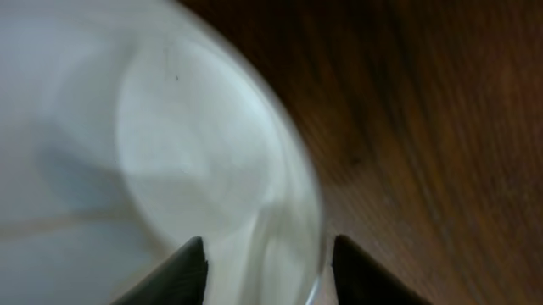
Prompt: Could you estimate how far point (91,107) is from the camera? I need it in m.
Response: Approximately 0.106 m

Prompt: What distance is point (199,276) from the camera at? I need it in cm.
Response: Approximately 8.6 cm

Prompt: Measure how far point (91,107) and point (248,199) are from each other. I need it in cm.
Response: Approximately 7.1 cm

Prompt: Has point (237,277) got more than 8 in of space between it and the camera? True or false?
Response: False

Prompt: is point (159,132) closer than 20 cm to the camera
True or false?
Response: True

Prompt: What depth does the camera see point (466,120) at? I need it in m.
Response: Approximately 0.096 m

